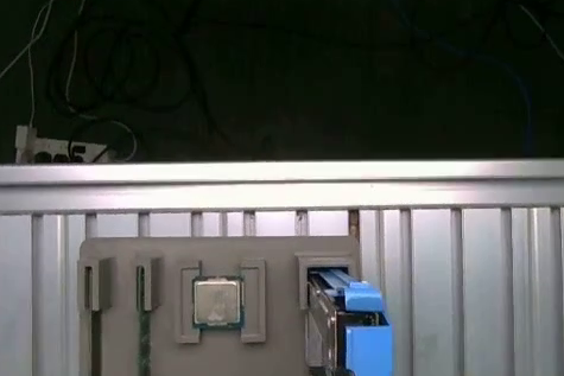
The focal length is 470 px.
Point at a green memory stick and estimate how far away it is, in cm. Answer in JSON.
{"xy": [144, 356], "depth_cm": 32.9}
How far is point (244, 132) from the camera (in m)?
1.182
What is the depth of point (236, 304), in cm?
33.5
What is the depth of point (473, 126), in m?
1.204
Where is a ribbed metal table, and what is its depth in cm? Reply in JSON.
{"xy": [518, 307], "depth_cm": 36.3}
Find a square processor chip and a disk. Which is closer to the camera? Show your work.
Square processor chip: at (216, 303), depth ≈ 33.3 cm
Disk: at (349, 324), depth ≈ 20.1 cm
Compare the depths: 20.1 < 33.3
Answer: disk
